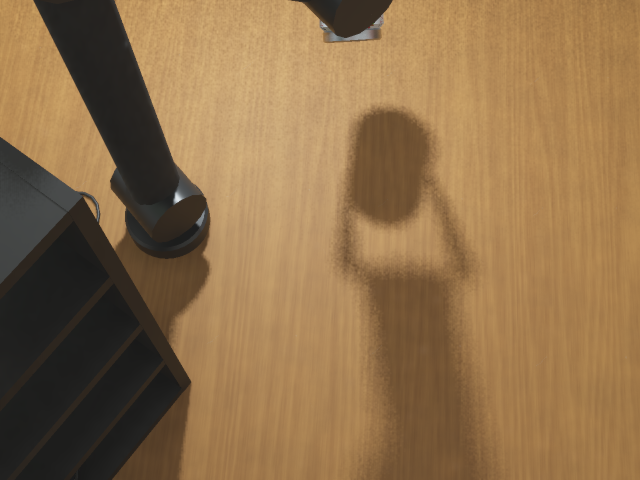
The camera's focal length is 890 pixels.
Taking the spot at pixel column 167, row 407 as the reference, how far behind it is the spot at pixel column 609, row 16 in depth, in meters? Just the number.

0.25

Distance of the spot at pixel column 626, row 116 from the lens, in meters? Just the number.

1.34

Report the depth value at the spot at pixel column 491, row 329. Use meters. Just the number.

1.21

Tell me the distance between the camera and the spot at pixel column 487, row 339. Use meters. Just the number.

1.21

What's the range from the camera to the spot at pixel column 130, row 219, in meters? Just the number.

1.25

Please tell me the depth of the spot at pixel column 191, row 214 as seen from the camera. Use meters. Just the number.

1.20

